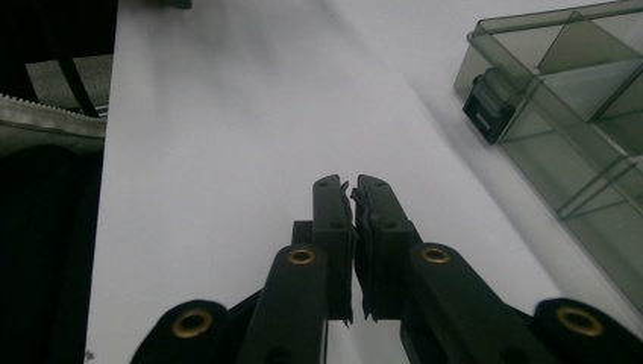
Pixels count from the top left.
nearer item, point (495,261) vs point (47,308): point (495,261)
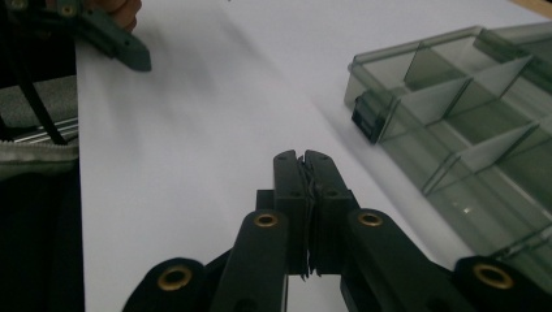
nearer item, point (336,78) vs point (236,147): point (236,147)
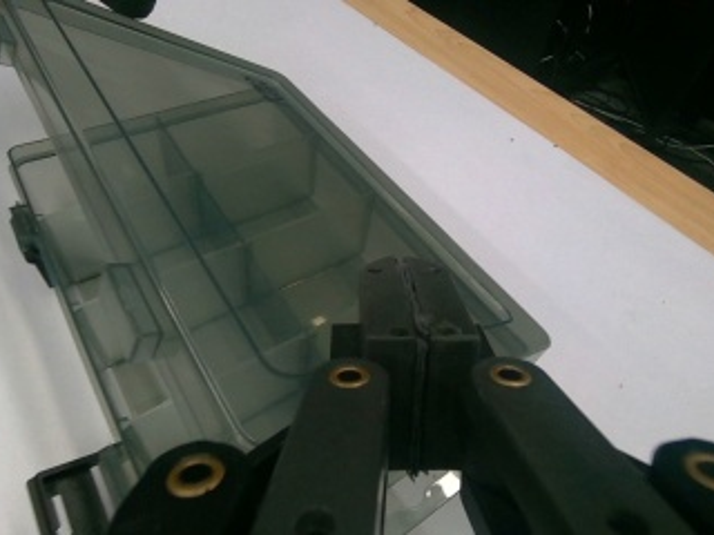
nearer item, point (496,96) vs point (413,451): point (413,451)
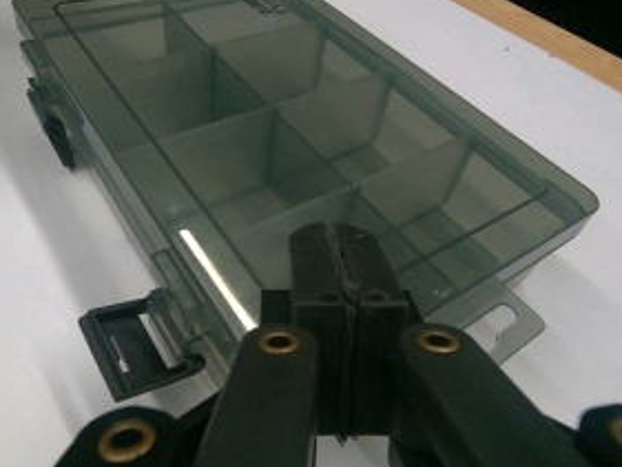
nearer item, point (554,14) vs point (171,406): point (171,406)
